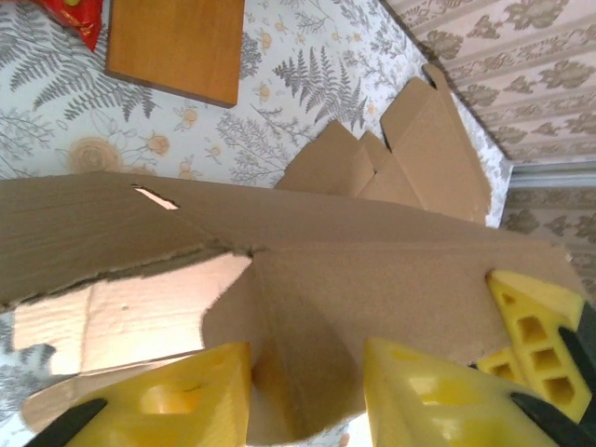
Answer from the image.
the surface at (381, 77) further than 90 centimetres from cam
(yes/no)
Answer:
no
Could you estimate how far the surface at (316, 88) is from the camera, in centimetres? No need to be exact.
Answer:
46 centimetres from the camera.
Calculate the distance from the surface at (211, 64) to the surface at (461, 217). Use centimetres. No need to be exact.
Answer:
Roughly 53 centimetres in a straight line.
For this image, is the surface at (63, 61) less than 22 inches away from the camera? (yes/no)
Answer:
yes
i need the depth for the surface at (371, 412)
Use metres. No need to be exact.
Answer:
The depth is 0.09 metres.
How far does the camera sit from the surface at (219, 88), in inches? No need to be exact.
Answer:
The surface at (219, 88) sits about 14 inches away.
